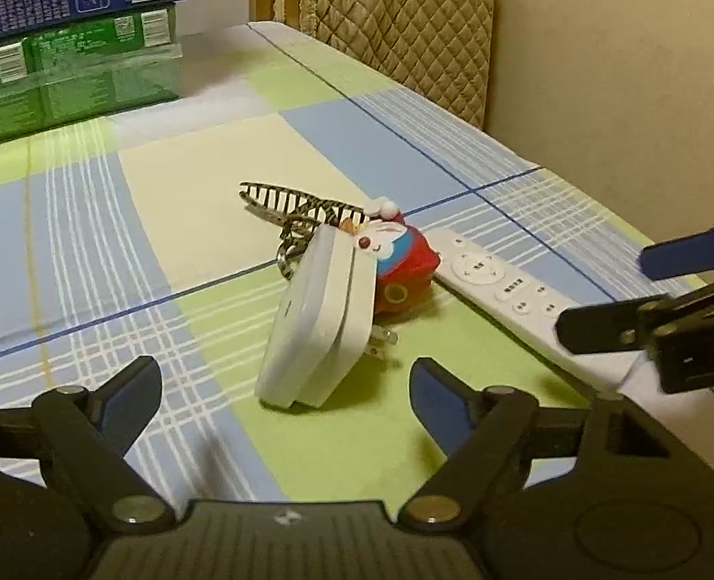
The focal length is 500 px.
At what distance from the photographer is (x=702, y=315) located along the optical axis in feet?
0.403

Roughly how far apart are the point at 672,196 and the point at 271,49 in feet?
2.236

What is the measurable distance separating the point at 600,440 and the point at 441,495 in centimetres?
3.2

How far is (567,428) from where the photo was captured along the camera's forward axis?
0.297ft

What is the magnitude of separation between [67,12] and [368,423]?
38.4 centimetres

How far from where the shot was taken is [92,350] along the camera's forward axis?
22.3cm

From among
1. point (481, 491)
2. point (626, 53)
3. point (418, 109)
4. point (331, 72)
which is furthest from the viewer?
point (626, 53)

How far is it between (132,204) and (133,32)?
0.581 ft

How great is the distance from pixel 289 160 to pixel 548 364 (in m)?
0.236

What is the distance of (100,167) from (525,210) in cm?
31.9

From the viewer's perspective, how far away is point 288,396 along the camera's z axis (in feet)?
0.665

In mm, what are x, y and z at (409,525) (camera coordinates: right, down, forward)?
(8, 32, 63)

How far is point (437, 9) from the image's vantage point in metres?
0.717

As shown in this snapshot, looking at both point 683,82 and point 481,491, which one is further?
point 683,82

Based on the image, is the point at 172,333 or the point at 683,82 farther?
the point at 683,82

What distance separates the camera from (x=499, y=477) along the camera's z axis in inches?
2.91

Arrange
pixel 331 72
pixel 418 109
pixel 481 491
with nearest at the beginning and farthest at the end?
pixel 481 491, pixel 418 109, pixel 331 72

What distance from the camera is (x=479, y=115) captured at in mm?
896

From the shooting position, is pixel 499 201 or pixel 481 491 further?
pixel 499 201

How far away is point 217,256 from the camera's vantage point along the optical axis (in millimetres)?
284

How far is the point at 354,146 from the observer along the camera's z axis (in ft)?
1.276

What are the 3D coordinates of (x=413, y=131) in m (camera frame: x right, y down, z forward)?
(0.051, -0.136, 0.421)

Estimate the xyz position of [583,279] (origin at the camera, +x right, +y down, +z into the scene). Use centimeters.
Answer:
(14.4, -0.4, 29.8)
